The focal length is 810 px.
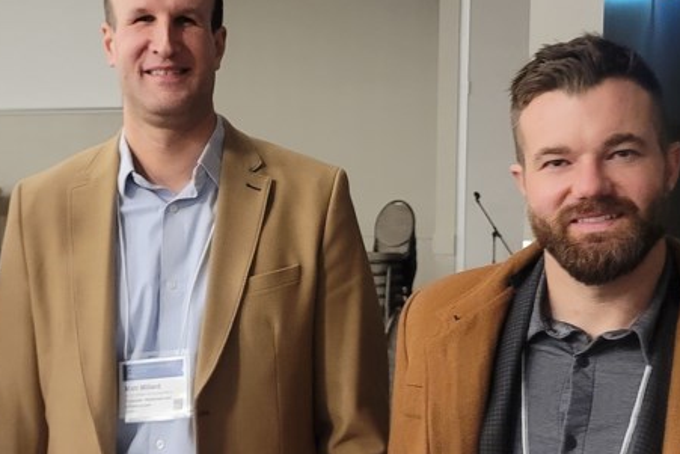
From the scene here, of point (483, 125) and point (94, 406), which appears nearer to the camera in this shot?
point (94, 406)

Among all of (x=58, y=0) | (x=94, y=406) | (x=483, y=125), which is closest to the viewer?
(x=94, y=406)

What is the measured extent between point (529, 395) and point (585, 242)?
10.5 inches

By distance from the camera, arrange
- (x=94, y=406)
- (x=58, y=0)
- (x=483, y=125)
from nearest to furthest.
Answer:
(x=94, y=406), (x=483, y=125), (x=58, y=0)

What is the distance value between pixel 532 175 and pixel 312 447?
563 mm

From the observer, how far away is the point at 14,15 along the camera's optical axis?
22.6 ft

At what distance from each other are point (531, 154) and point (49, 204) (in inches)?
29.2

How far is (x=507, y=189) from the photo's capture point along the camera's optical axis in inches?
129

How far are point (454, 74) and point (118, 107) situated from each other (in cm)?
281

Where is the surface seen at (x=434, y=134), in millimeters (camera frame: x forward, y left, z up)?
(6722, -760, 751)

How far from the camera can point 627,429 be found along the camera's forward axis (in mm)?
1179

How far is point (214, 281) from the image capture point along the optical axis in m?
1.25

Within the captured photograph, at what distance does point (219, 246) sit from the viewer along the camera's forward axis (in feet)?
4.12

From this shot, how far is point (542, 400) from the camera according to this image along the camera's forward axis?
123cm

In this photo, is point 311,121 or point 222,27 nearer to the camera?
point 222,27

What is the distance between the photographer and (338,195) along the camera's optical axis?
1322 millimetres

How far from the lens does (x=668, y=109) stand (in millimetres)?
1207

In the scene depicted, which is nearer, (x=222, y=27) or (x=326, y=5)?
(x=222, y=27)

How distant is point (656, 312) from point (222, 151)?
2.27 feet

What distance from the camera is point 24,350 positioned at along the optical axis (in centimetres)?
126

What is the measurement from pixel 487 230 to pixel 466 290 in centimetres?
269

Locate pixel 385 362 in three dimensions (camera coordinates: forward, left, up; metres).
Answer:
(1.37, -0.07, -0.23)

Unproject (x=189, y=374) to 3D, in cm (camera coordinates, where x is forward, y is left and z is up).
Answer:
(125, 24, -23)
